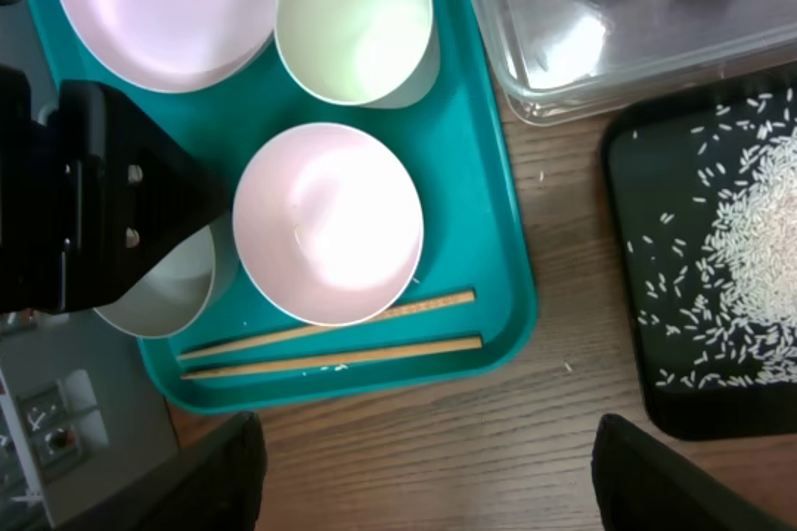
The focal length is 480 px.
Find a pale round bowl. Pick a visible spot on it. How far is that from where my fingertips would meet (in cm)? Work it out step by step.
Where the fingertips would meet: at (425, 439), depth ≈ 9.5 cm
Pale round bowl: at (328, 205), depth ≈ 32.1 cm
Ahead = object depth - fingertip depth = 32.1 - 9.5 = 22.6 cm
Right of the fingertips ≈ -6.6 cm
Down from the fingertips ≈ -7.3 cm
Distance = √(ahead² + right² + down²) = √(22.6² + (-6.6)² + (-7.3)²) = 24.6 cm
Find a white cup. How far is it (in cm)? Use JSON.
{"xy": [357, 44], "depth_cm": 22.9}
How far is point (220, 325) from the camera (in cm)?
36.7
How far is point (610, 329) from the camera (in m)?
0.303
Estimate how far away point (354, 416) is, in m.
0.358
